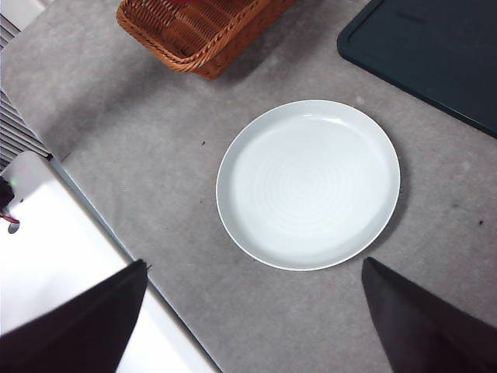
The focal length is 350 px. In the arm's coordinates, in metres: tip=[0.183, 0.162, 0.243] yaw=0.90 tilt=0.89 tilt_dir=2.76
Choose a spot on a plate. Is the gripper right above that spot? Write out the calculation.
Plate: at (308, 183)
Going straight down, the gripper lands at: (337, 327)
Gap right in the picture ≈ -0.013 m
Gap up in the picture ≈ 0.139 m
Picture right, in the arm's axes = (cos(yaw), sin(yaw)) = (cos(0.90), sin(0.90)) = (0.622, 0.783)
Picture up, in the arm's axes = (-sin(yaw), cos(yaw)) = (-0.783, 0.622)
Move = gap right × picture right + gap up × picture up = -0.013 × (0.622, 0.783) + 0.139 × (-0.783, 0.622) = (-0.117, 0.076) m
Goal = tip + move = (0.183, 0.162) + (-0.117, 0.076) = (0.066, 0.238) m
Distance to move = √((-0.117)² + 0.076²) = 0.140 m
Lined up (within 0.02 m)? 0.140 ≥ 0.02, so no
